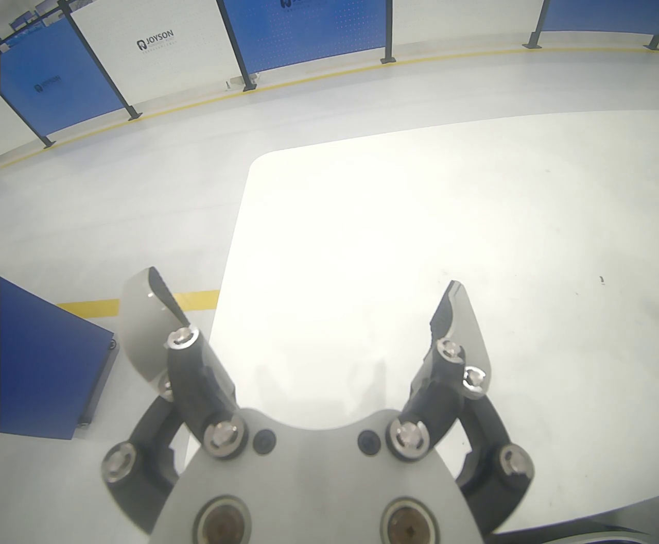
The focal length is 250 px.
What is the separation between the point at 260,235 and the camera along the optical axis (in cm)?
40.8

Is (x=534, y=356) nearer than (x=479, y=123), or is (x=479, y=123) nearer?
(x=534, y=356)

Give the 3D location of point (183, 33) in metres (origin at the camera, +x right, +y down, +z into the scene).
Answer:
(-1.303, -2.274, 2.167)

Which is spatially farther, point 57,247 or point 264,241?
point 57,247

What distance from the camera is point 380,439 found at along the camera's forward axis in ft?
0.21

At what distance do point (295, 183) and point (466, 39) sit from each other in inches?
121.51

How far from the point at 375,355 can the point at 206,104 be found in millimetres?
3302

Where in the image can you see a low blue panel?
[47, 360]

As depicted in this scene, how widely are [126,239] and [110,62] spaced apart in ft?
7.11

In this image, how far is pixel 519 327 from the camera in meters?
0.26

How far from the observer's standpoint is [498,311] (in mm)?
272

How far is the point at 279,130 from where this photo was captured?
2.02 m

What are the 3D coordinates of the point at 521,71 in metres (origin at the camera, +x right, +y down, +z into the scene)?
(1.734, -1.725, 1.932)

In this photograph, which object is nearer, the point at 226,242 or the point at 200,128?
the point at 226,242

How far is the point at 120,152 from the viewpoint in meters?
2.33

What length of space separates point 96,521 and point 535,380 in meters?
1.44

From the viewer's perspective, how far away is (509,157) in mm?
412

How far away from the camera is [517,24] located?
202.7 cm
